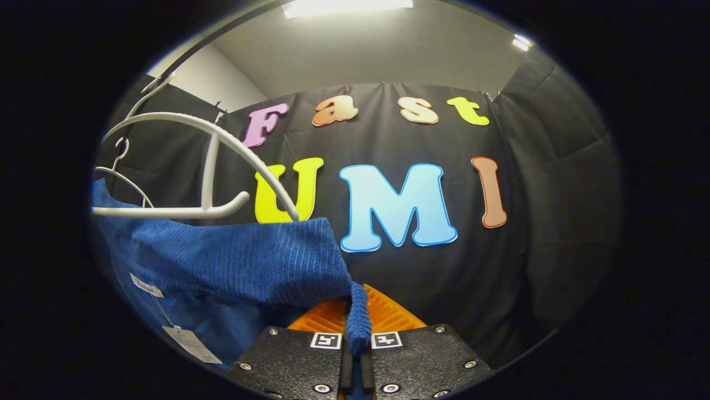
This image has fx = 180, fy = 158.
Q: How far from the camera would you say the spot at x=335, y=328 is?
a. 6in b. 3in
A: b
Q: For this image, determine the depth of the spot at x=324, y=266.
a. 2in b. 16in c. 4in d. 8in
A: c
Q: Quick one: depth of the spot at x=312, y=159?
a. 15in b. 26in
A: b
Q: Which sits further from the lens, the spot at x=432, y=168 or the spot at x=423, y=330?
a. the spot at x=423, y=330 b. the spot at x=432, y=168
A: b
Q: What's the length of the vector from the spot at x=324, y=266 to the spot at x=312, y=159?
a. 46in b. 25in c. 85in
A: b
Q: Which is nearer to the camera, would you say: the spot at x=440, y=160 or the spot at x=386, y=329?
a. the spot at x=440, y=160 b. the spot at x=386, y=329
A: b
